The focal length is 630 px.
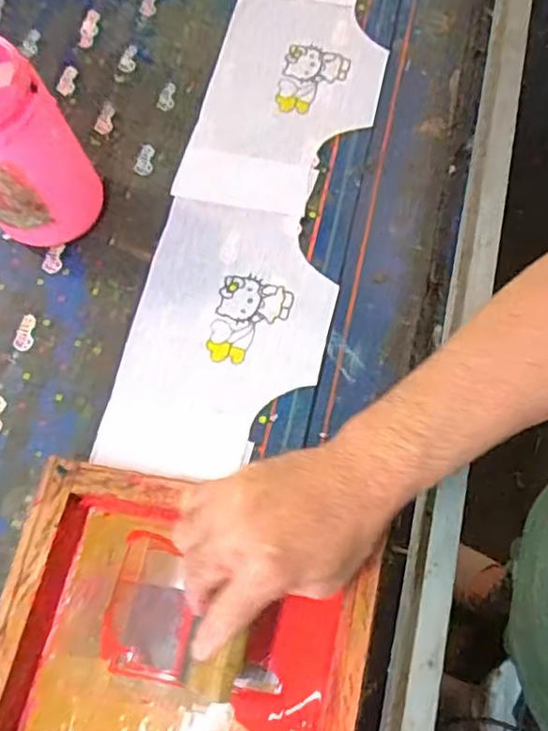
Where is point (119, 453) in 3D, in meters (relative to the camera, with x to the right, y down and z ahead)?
(-0.122, 0.075, 0.540)

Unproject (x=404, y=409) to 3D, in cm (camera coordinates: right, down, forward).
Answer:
(8.3, 2.8, 38.5)

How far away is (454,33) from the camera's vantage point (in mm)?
702

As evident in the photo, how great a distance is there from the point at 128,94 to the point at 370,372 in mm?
377

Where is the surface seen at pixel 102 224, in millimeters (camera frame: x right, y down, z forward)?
(-150, -126, 619)

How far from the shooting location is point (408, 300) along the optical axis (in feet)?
1.867

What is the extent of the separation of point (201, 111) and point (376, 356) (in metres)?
0.303

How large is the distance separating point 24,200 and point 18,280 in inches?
3.41

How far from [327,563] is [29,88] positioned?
1.310 feet

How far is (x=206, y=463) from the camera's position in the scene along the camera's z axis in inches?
20.91

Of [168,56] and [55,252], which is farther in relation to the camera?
[168,56]

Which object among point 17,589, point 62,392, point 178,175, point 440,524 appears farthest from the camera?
point 178,175

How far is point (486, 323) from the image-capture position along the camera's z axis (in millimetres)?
379

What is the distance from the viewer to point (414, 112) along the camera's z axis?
25.32 inches

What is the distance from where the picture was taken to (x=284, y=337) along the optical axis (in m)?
0.558

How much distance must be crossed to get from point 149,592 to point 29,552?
3.50 inches

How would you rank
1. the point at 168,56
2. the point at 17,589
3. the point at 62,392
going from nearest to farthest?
the point at 17,589 → the point at 62,392 → the point at 168,56

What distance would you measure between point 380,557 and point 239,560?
117mm

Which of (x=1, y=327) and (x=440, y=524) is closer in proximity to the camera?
(x=440, y=524)

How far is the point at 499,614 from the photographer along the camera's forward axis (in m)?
1.202

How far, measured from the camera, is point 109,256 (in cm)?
61.0

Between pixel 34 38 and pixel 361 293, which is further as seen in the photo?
pixel 34 38

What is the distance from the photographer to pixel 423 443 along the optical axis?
1.222 feet
